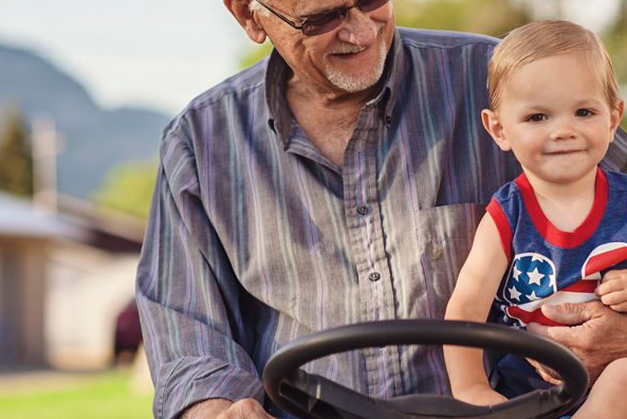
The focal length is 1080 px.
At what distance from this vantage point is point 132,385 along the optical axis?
48.5ft

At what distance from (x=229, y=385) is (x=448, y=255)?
1.59 ft

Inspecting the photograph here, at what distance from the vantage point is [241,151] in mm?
2248

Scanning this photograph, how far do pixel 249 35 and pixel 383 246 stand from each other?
605 mm

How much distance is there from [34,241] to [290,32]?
64.9ft

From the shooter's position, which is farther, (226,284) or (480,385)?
(226,284)

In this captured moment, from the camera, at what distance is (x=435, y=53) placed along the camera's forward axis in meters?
2.32

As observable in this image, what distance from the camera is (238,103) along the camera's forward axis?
2338mm

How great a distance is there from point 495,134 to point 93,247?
2777 centimetres

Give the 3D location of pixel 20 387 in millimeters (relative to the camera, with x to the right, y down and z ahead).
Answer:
(-4180, 2546, 15291)

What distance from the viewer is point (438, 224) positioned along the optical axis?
2.10 metres

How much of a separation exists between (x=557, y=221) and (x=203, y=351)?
2.27 ft

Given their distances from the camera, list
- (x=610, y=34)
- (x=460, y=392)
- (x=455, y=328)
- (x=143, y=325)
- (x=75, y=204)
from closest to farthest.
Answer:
(x=455, y=328) → (x=460, y=392) → (x=143, y=325) → (x=610, y=34) → (x=75, y=204)

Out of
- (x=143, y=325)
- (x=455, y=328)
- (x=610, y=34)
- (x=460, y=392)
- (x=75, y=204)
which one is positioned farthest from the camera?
(x=75, y=204)

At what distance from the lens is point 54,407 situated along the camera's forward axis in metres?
12.3

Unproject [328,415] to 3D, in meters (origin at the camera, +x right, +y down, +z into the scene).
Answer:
(0.02, 0.29, 1.55)

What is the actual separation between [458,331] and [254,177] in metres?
0.91

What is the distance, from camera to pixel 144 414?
38.2 ft

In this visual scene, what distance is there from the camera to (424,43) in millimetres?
2343

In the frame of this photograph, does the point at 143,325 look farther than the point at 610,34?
No

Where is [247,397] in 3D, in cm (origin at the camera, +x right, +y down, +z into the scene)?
(-12, 33, 193)

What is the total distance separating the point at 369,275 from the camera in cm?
208
